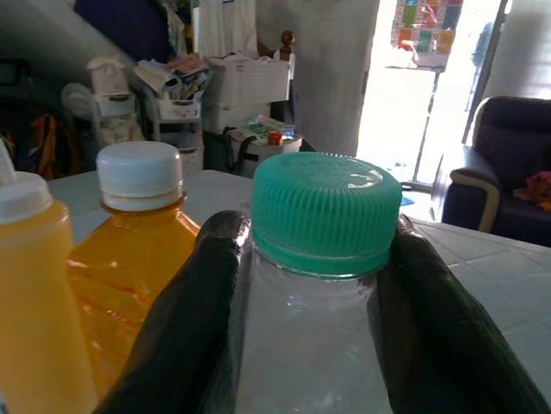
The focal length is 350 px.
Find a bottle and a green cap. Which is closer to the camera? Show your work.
Bottle: pixel (129, 259), depth ≈ 12.7 cm
Green cap: pixel (325, 209), depth ≈ 6.3 cm
Depths: 6.3 < 12.7
Closer to the camera: green cap
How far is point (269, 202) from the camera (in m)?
0.068
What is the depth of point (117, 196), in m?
0.118
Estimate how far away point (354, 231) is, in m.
0.064
